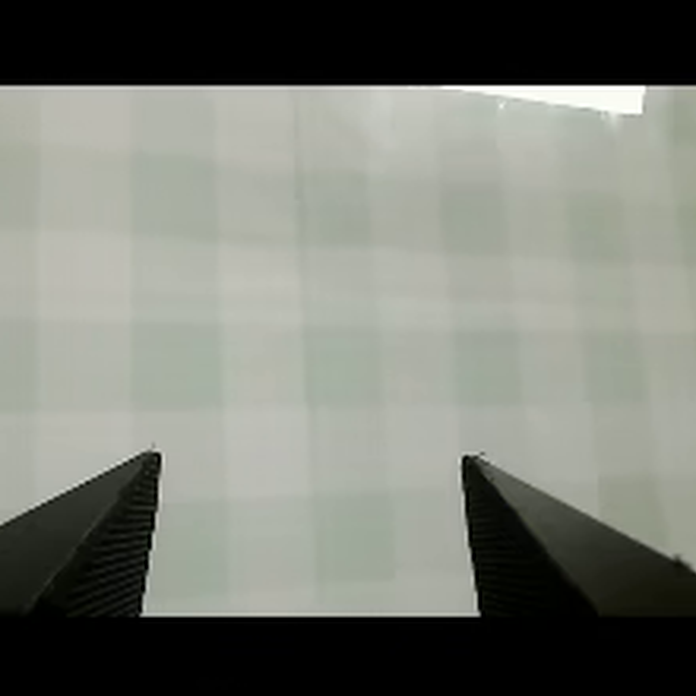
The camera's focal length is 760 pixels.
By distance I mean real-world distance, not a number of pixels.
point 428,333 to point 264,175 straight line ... 0.11 metres
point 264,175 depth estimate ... 0.36 metres
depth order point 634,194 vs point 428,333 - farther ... point 634,194
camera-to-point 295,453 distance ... 0.34 metres
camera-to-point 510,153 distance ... 0.42 metres
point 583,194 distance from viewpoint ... 0.43 metres
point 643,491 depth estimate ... 0.40 metres
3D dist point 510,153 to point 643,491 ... 0.19 metres
